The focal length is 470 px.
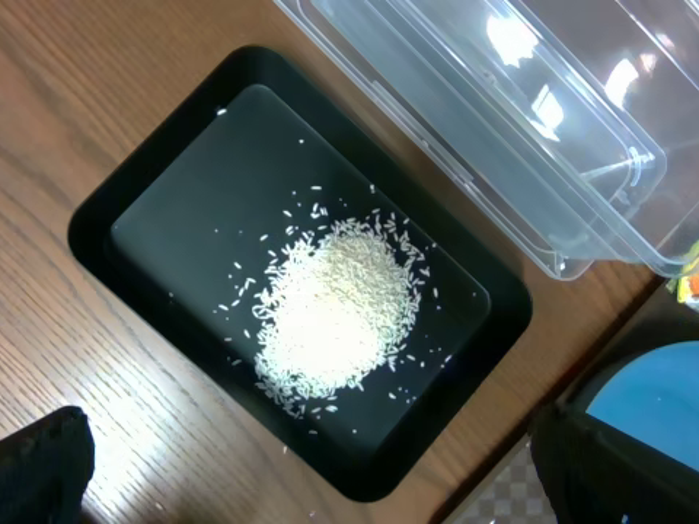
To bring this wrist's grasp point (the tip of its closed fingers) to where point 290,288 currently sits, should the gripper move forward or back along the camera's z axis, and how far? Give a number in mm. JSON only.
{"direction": "forward", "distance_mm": 248}

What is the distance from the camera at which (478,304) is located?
0.369 m

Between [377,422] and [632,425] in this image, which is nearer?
[377,422]

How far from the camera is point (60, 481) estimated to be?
0.080 metres

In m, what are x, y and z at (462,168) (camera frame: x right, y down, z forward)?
(0.085, -0.072, 0.370)

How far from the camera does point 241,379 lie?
0.333 metres

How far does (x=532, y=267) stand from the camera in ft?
1.247

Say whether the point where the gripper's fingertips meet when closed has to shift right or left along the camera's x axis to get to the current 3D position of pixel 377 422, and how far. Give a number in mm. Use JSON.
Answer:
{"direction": "right", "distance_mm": 29}

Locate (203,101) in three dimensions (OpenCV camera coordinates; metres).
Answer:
(-0.103, -0.113, 0.323)

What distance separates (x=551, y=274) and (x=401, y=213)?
0.128 m

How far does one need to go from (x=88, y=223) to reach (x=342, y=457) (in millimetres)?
244

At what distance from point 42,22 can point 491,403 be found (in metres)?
0.436

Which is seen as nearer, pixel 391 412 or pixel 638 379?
pixel 391 412

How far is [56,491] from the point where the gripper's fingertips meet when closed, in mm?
46

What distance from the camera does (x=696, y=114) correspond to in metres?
0.342

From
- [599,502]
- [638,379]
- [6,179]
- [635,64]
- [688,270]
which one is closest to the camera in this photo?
[599,502]

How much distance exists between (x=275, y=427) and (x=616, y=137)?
0.347 m

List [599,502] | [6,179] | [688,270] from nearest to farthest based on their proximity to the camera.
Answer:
[599,502] → [688,270] → [6,179]

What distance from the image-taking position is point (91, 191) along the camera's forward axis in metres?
0.321

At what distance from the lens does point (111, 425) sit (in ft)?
1.041

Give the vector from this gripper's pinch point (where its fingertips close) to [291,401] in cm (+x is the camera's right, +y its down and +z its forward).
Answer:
(-3.3, 6.7, 24.5)

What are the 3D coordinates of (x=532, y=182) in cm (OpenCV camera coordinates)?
(11.5, -5.1, 31.2)

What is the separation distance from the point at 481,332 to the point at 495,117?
163mm

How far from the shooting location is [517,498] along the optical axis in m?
0.366

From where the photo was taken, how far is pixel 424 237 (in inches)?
14.32

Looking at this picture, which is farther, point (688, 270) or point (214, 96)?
point (214, 96)

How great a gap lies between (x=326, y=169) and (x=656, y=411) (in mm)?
318
